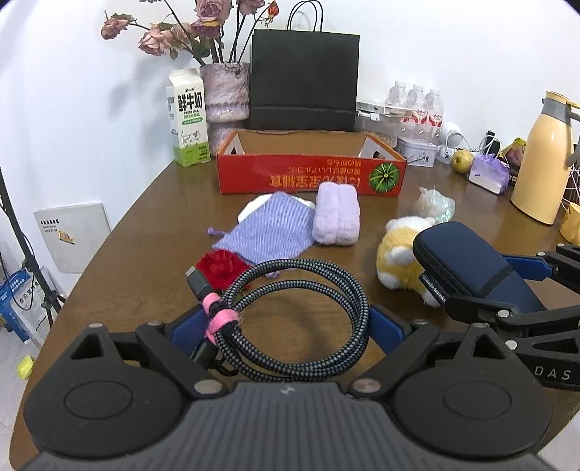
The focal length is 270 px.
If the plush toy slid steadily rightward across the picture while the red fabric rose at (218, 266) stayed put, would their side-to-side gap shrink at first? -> No.
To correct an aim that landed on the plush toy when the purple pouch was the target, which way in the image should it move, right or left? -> Left.
